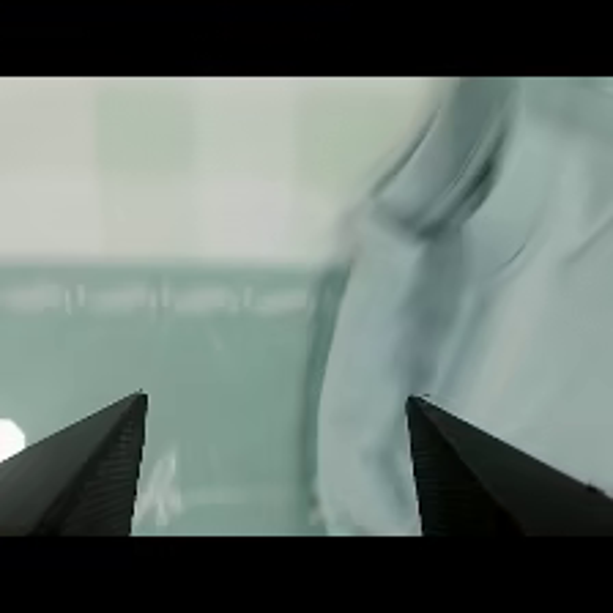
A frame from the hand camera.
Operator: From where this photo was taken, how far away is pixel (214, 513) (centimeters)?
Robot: 33.3 cm.
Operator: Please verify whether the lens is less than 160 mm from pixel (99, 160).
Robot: No.
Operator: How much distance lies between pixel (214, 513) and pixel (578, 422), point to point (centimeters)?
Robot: 19.3 cm.
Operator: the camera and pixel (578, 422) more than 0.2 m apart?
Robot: Yes.
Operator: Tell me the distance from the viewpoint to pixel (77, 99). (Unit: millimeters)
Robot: 245 mm.
